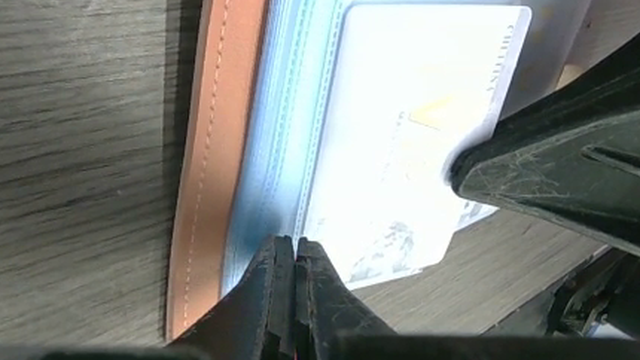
Question: is the cards located at (424,101) left of the jaws
Answer: No.

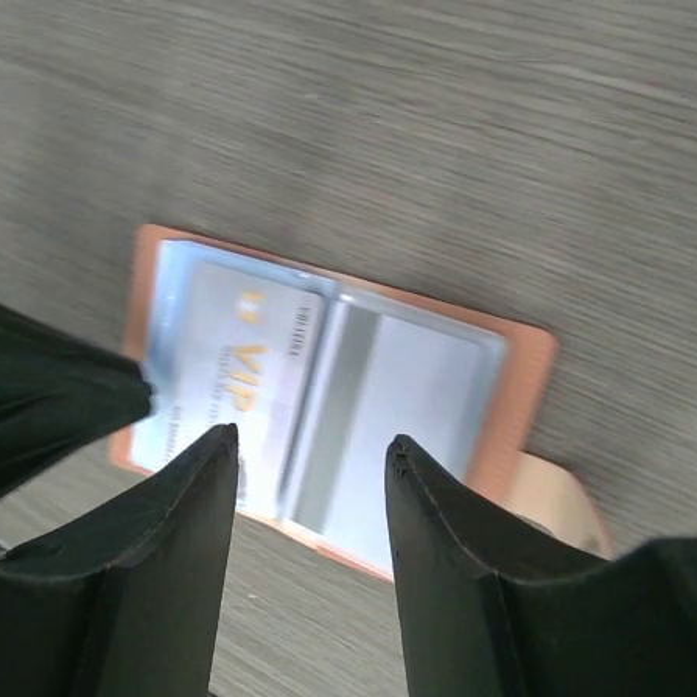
Question: is the holder located at (528,381) left of the jaws
Answer: No.

